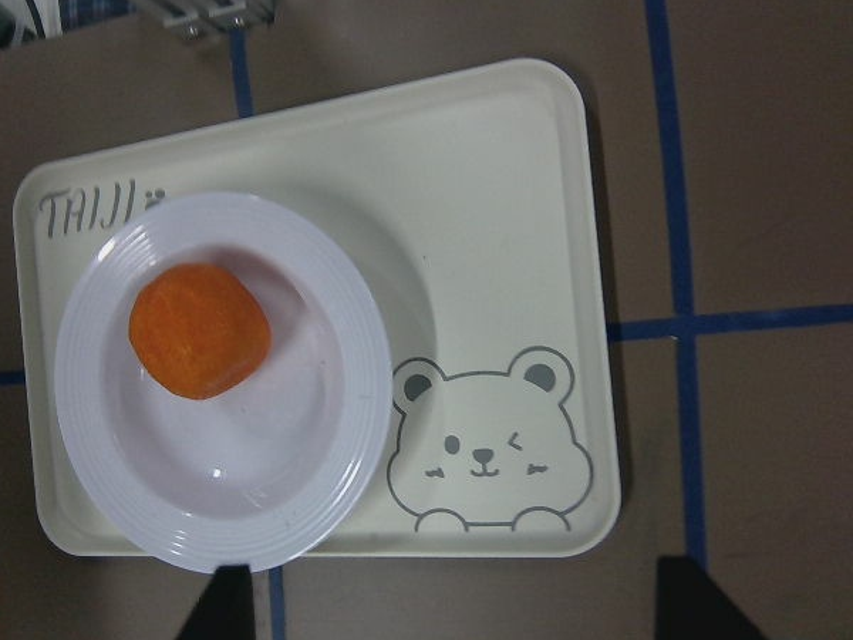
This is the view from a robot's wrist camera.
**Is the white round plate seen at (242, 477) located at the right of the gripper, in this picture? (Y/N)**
N

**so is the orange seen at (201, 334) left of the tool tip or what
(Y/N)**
Y

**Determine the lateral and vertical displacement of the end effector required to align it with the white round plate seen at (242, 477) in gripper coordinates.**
11.1 centimeters left and 5.8 centimeters down

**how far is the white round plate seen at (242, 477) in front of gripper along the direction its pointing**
about 24.7 centimeters

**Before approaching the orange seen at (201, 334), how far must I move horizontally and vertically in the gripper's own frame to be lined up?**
11.9 centimeters left and 3.6 centimeters up

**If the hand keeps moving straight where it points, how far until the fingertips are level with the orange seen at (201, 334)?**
about 19.8 centimeters

